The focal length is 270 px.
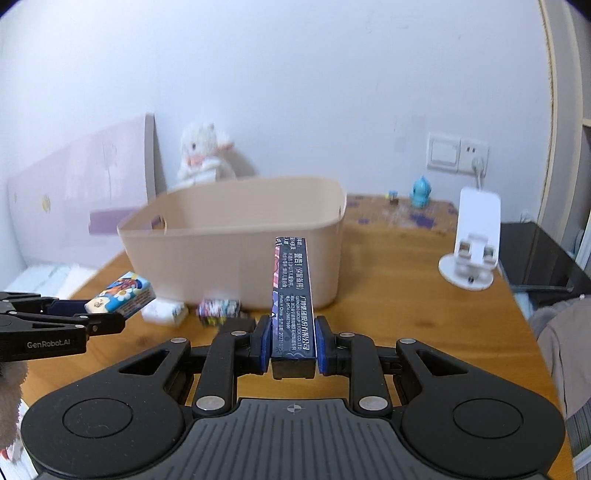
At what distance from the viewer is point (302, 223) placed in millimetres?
454

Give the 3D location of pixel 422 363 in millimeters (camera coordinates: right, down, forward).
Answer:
(39, 31, 73)

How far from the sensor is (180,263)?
0.289 m

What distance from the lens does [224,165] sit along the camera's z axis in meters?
0.635

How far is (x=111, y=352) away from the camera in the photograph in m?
0.271

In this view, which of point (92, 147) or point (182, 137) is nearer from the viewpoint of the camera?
point (182, 137)

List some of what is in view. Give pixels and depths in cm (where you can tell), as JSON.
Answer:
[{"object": "bin", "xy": [236, 255], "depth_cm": 27.4}, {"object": "tissue pack", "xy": [120, 299]}, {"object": "long dark box", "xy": [294, 292], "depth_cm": 13.5}, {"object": "white phone stand", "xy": [473, 244], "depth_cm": 30.7}]

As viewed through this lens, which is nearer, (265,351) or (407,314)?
(265,351)

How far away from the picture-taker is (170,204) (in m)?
0.429

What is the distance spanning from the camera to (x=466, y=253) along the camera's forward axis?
1.005ft

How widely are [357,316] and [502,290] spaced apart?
231mm

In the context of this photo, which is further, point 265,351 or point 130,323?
point 130,323

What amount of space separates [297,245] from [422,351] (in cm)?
10.2

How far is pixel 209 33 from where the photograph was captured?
0.525 meters

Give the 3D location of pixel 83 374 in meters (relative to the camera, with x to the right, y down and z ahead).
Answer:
(-0.247, 0.134, 0.236)

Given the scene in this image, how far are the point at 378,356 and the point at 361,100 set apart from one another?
2.103ft

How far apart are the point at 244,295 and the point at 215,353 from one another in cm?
22.9

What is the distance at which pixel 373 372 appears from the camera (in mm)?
71
